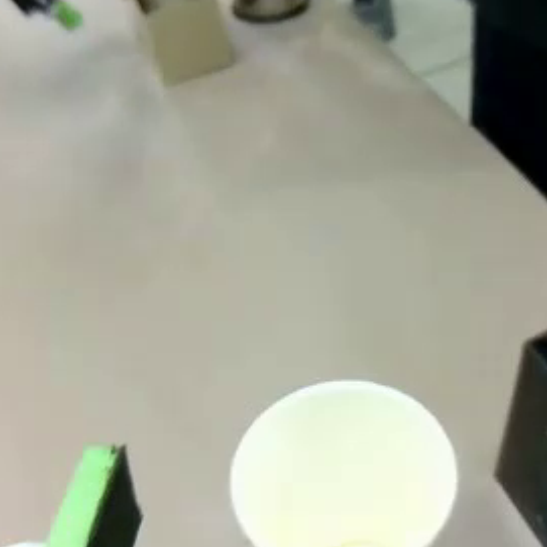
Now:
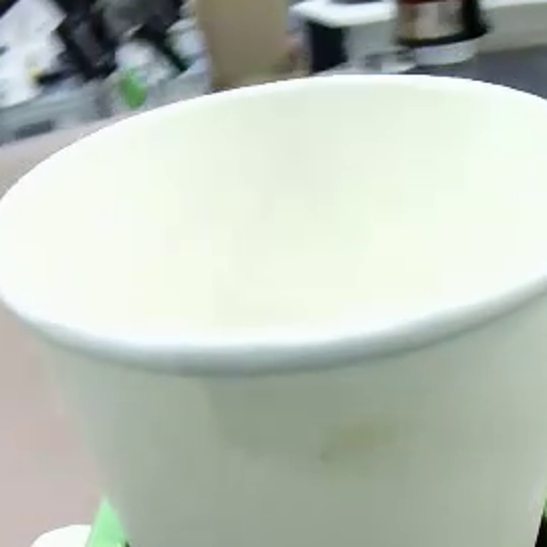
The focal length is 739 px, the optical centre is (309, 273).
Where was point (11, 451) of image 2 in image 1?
[56, 361]
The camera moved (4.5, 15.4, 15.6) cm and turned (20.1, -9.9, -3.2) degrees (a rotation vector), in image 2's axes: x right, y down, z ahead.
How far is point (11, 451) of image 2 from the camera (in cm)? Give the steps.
Match in image 1: (56, 361)
Lens distortion: too large to triangulate
Depth ~ 35.6 cm
